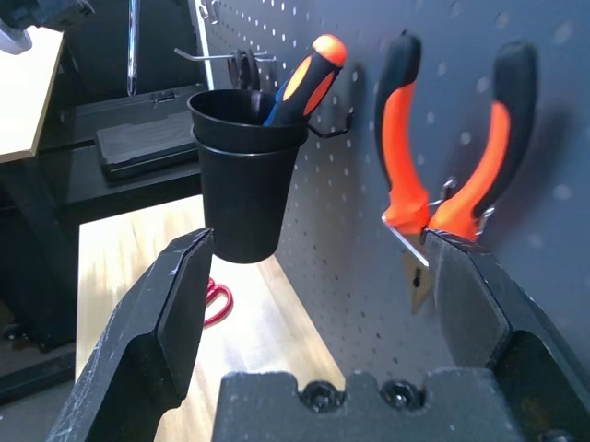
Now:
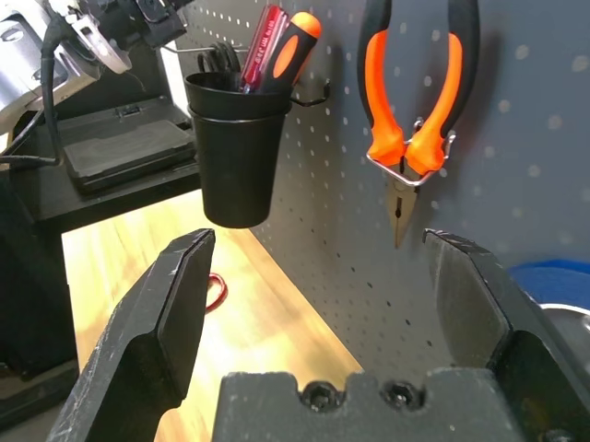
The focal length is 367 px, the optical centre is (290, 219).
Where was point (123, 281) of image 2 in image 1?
[132, 281]
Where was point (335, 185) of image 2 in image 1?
[351, 223]
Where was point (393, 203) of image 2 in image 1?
[411, 271]
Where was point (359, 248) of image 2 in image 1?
[372, 295]
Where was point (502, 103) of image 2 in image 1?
[560, 189]
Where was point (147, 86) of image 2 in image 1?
[183, 72]
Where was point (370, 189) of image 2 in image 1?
[387, 239]
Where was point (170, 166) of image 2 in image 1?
[197, 158]
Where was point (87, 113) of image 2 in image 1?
[123, 96]
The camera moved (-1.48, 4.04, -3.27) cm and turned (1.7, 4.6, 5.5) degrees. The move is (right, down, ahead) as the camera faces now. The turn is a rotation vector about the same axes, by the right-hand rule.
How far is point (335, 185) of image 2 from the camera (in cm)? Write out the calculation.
Match in image 1: (351, 223)
Lens distortion: small
With the camera's turn undone = (351, 223) rotated by (-1.7, -4.6, -5.5) degrees = (322, 229)
Disparity in y = 229 - 185 = 44 px
Pixels from centre = 229 - 219 = 10 px
Depth = (focal length · move down - pixels from centre · move ahead) / disparity = (367 · 4.04 - 10 · (-3.27)) / 44 = (1482.68 - (-32.7)) / 44 = 1515.38 / 44 = 34.4 cm
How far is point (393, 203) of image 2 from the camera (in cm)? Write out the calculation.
Match in image 1: (411, 271)
Lens distortion: small
With the camera's turn undone = (411, 271) rotated by (-1.7, -4.6, -5.5) degrees = (384, 271)
Disparity in y = 271 - 203 = 68 px
Pixels from centre = 271 - 219 = 52 px
Depth = (focal length · move down - pixels from centre · move ahead) / disparity = (367 · 4.04 - 52 · (-3.27)) / 68 = (1482.68 - (-170.04)) / 68 = 1652.72 / 68 = 24.3 cm
